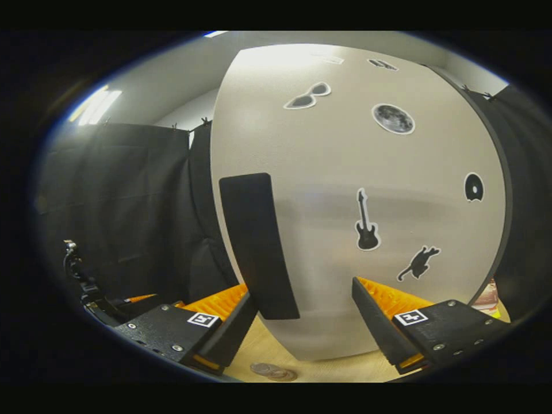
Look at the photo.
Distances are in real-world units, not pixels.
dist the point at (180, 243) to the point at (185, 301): 21.5 inches.
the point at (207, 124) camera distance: 40.2 inches.
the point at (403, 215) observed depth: 5.1 inches.
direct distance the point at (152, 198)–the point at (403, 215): 53.0 inches.
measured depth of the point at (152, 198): 41.4 inches.
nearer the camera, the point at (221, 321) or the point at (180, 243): The point at (221, 321).
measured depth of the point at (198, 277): 41.1 inches.
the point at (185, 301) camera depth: 43.0 inches.
